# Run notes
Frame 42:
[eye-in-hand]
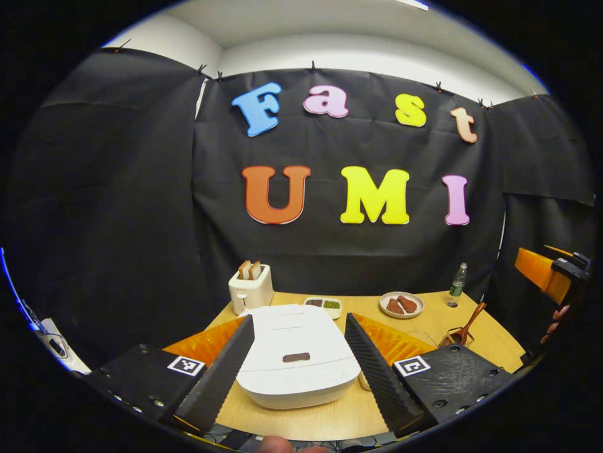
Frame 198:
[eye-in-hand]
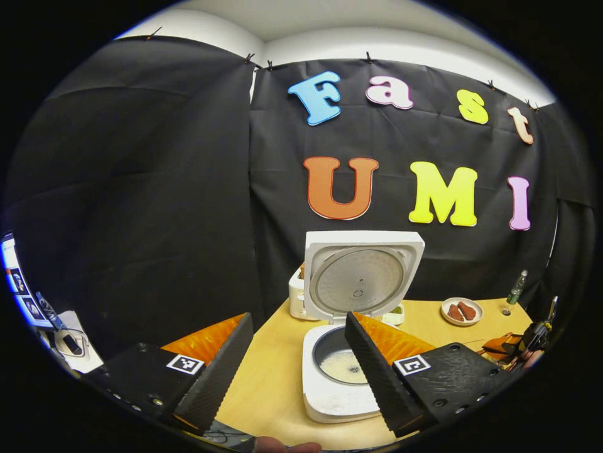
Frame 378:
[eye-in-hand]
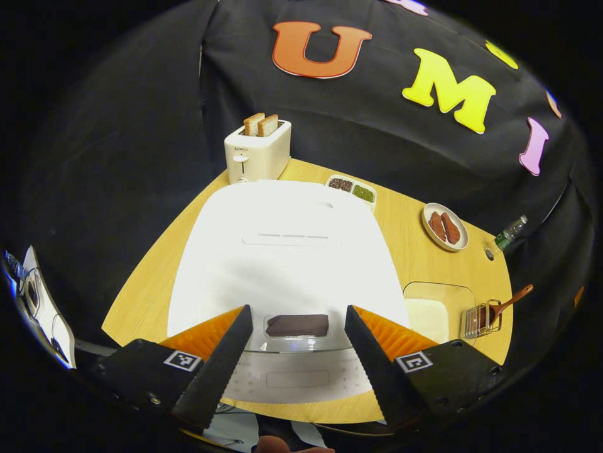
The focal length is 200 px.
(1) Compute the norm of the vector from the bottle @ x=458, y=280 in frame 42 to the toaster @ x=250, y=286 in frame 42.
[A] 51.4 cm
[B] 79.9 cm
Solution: [B] 79.9 cm
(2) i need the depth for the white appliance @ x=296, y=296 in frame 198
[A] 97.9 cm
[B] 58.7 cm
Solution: [B] 58.7 cm
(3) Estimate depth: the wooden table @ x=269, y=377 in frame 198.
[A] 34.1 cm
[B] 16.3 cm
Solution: [A] 34.1 cm
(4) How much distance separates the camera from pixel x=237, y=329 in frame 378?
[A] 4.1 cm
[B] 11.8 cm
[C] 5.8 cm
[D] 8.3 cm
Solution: [B] 11.8 cm
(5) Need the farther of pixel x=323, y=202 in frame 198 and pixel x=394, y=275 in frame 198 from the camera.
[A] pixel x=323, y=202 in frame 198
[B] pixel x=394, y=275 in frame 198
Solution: [A] pixel x=323, y=202 in frame 198
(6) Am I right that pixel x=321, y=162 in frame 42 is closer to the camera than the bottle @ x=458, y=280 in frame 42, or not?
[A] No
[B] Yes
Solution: [A] No
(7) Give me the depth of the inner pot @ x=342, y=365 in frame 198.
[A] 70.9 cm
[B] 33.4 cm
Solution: [B] 33.4 cm
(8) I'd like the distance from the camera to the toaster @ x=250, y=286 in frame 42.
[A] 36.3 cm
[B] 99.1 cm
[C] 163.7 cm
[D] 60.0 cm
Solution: [D] 60.0 cm
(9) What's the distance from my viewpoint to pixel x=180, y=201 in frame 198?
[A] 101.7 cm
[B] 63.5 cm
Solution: [B] 63.5 cm
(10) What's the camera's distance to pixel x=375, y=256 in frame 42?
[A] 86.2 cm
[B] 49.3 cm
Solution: [A] 86.2 cm
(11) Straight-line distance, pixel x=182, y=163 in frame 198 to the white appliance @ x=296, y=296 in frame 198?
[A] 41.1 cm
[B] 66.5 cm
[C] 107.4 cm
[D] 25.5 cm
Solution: [B] 66.5 cm
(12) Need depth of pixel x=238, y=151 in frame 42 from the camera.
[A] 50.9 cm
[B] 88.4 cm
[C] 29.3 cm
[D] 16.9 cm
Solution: [B] 88.4 cm
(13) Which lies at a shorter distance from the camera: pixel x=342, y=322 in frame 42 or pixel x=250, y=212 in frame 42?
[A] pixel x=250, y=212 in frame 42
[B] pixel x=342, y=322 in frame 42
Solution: [B] pixel x=342, y=322 in frame 42
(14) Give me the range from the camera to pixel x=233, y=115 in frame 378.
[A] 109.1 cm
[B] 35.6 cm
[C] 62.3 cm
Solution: [C] 62.3 cm
